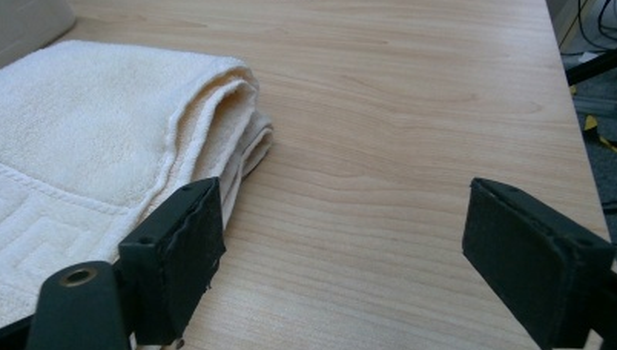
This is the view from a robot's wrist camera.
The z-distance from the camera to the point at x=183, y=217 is 7.6 centimetres.
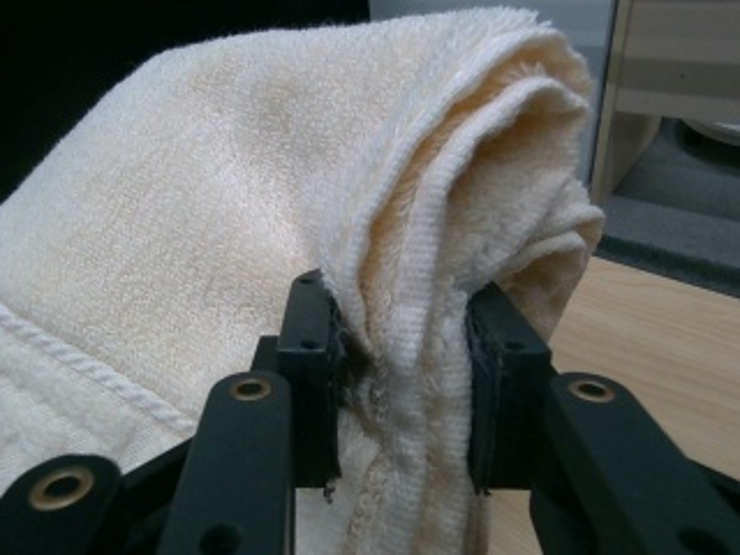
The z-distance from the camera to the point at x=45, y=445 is 9.3 centimetres.
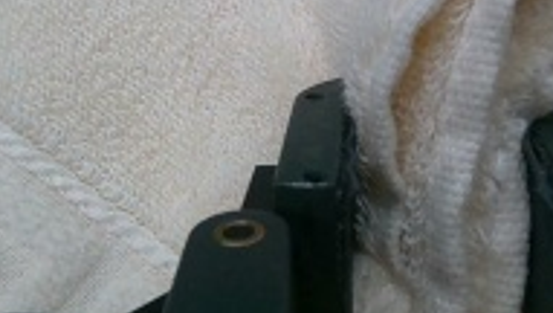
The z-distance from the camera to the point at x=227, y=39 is 9.5 centimetres.
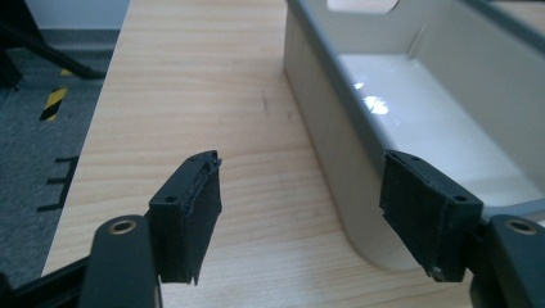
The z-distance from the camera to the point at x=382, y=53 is 34.8 centimetres.
